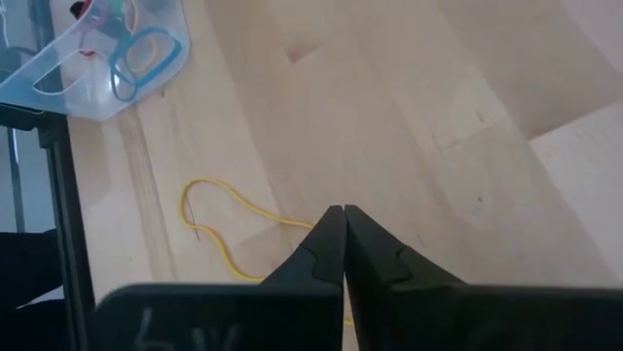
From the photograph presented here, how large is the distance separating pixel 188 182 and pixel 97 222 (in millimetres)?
103

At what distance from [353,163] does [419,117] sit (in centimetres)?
4.5

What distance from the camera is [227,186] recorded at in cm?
22.3

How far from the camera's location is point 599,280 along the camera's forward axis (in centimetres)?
13.8

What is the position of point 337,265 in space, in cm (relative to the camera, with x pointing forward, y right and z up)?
(6.7, 0.5, -1.9)

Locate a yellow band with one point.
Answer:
(219, 219)

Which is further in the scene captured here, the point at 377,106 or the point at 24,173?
the point at 24,173

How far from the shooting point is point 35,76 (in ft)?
0.68

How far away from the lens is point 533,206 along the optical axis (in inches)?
5.97

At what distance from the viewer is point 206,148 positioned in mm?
235

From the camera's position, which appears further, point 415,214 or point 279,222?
point 279,222

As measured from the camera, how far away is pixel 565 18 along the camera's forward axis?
0.16 m

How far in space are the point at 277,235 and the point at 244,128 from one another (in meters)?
0.08

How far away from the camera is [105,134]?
284mm

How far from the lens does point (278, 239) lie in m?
0.20

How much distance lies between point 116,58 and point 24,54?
140 millimetres

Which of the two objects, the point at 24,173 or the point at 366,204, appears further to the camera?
the point at 24,173

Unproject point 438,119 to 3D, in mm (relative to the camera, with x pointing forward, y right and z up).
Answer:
(176, 71, 31)
